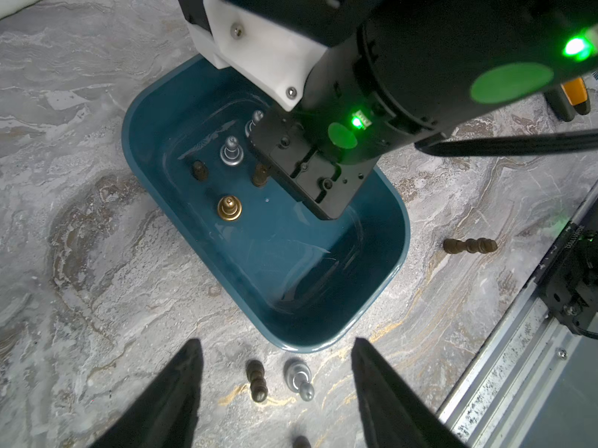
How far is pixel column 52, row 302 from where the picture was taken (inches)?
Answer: 8.1 in.
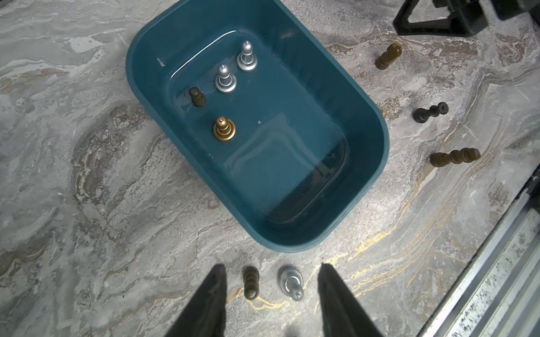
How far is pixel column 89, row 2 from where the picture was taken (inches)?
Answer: 10.5 in.
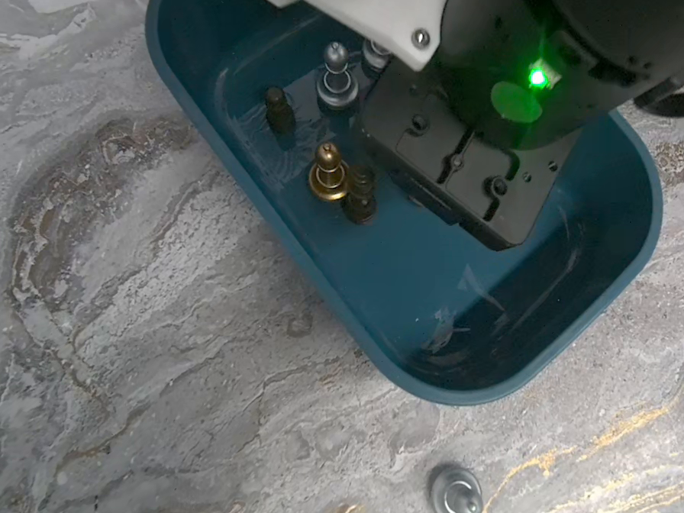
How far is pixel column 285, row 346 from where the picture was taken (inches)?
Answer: 10.7 in.
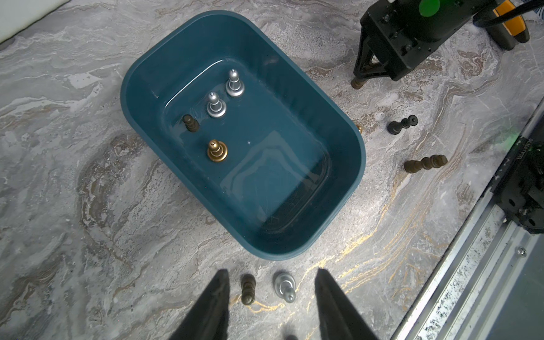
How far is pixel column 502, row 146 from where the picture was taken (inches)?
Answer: 12.2 in.
